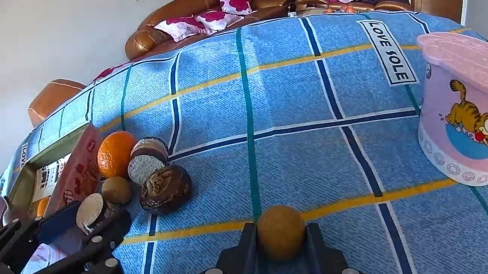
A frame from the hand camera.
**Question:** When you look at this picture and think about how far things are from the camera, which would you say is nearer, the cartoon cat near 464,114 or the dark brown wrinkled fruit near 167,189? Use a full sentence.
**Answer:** Comparing the cartoon cat near 464,114 with the dark brown wrinkled fruit near 167,189, the nearer to the camera is the cartoon cat.

